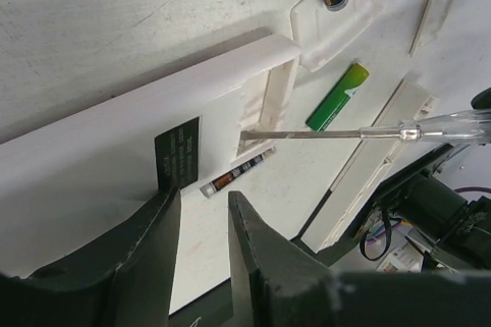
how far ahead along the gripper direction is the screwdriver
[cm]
2.5
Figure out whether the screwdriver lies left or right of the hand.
right
